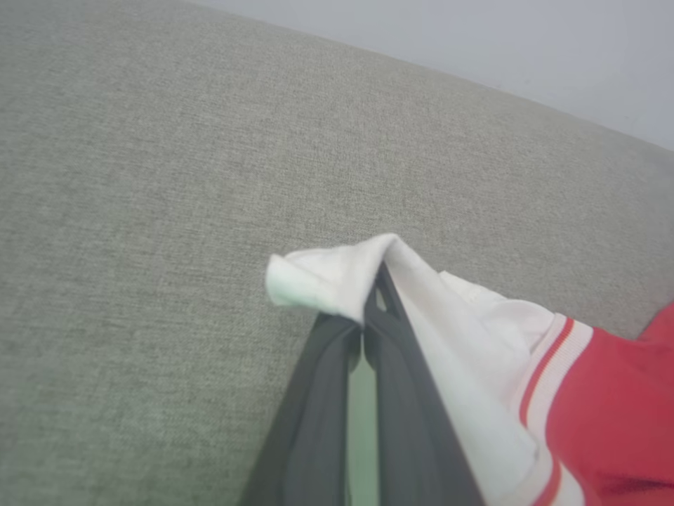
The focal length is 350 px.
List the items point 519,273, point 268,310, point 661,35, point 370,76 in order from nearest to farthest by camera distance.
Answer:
point 268,310 → point 519,273 → point 370,76 → point 661,35

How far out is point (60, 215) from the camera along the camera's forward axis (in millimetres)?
146

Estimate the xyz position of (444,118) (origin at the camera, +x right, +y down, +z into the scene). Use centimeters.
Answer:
(8.4, -10.7, 26.0)

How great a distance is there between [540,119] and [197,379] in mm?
352

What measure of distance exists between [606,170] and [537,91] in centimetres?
31.2

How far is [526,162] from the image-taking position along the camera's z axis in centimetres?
24.7

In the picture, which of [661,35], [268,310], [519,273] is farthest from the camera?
[661,35]

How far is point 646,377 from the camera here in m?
0.153

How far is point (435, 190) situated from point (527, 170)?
0.093m

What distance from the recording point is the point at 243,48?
10.37 inches

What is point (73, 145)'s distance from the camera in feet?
0.551

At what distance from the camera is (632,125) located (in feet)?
1.768

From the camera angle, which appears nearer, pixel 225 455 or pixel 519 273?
pixel 225 455

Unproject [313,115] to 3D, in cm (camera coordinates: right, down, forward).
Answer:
(-1.5, -8.9, 22.1)

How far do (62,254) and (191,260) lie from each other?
46mm

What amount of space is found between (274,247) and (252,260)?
1.1cm

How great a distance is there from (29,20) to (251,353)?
0.903ft

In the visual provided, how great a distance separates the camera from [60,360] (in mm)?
119

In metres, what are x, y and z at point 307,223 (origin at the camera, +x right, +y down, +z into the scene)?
(-0.014, -0.014, 0.167)

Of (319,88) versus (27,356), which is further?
(319,88)

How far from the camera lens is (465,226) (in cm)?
18.8

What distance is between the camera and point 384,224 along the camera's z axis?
176mm

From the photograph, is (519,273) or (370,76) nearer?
(519,273)
